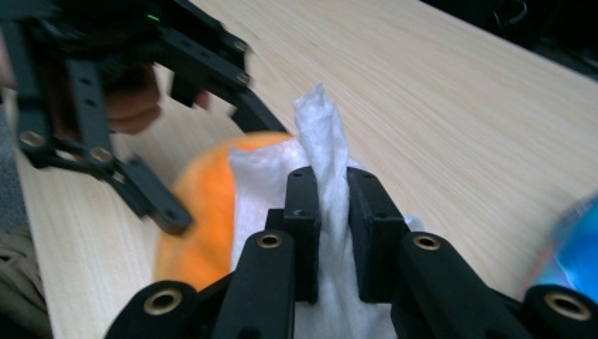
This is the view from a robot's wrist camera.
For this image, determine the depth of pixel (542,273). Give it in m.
In camera coordinates, pixel (542,273) has a depth of 0.175 meters.
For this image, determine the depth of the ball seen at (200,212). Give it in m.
In camera coordinates, the ball seen at (200,212) has a depth of 0.116 meters.
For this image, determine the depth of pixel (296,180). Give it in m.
In camera coordinates, pixel (296,180) has a depth of 0.092 meters.
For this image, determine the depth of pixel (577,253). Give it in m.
In camera coordinates, pixel (577,253) has a depth of 0.170 meters.
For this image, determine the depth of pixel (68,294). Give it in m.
In camera coordinates, pixel (68,294) has a depth of 0.193 meters.
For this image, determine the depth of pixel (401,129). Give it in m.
In camera coordinates, pixel (401,129) has a depth of 0.311 meters.
